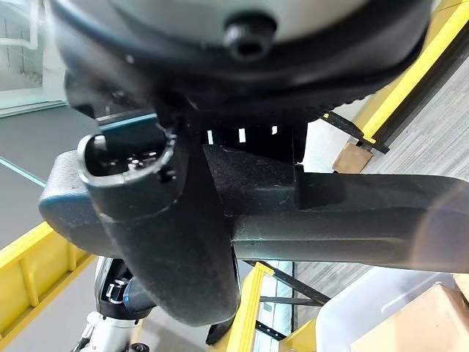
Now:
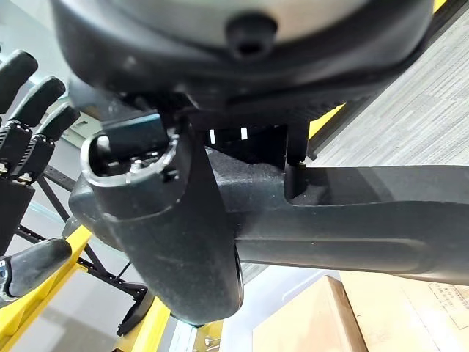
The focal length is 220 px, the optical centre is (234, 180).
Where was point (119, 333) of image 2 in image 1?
[208, 342]
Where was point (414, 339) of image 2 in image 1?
out of view
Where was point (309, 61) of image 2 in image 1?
on the gripper
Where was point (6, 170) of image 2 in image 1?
hidden
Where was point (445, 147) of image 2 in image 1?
out of view
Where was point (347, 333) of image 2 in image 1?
out of view
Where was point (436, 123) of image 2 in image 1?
out of view
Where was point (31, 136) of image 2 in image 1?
hidden
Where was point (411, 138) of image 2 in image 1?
out of view
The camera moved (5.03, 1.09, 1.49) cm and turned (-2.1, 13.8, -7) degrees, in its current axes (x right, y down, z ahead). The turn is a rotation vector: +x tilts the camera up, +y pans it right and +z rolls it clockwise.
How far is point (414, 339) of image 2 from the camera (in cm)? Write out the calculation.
Match in image 1: out of view, so can't triangulate
Depth ≈ 32.1 cm
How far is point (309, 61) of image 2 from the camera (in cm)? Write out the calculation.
Match in image 1: it moves with the camera, so can't triangulate
Depth ≈ 5.5 cm
